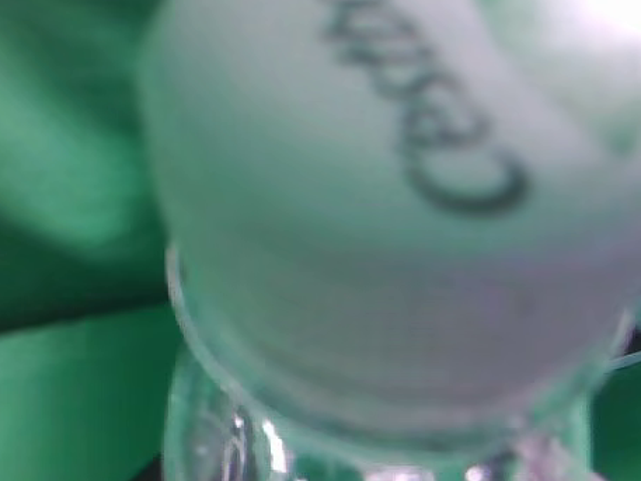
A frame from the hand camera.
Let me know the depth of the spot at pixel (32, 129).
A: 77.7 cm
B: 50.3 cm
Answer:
B
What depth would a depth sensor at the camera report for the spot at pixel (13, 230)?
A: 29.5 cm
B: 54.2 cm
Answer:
B
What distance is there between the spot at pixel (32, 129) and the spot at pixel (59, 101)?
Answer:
2.8 cm.
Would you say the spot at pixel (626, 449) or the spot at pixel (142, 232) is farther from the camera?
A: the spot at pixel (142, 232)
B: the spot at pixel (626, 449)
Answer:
A
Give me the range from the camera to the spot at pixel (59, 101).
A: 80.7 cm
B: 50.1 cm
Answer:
B
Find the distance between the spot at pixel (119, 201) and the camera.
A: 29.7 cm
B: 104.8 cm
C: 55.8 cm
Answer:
C
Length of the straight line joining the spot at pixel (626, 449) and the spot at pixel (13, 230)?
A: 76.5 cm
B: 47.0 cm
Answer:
B
